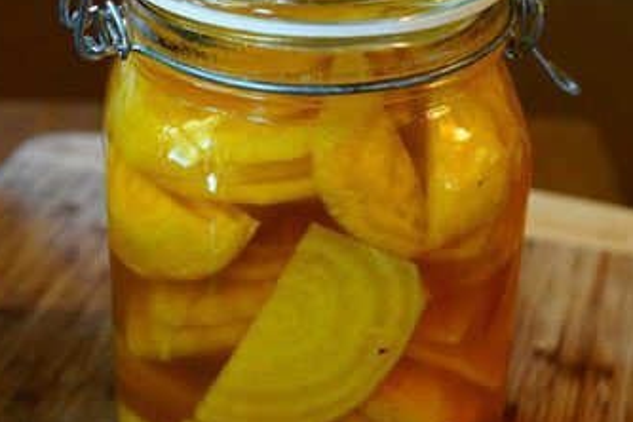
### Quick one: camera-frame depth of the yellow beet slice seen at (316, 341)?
approximately 20.1 inches

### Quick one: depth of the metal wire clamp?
approximately 20.8 inches

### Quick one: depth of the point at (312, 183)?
approximately 19.5 inches

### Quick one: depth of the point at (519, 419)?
approximately 23.2 inches

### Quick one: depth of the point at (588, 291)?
approximately 25.4 inches

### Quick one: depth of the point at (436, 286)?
approximately 20.2 inches

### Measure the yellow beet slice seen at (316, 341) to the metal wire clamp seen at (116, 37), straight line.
approximately 3.6 inches

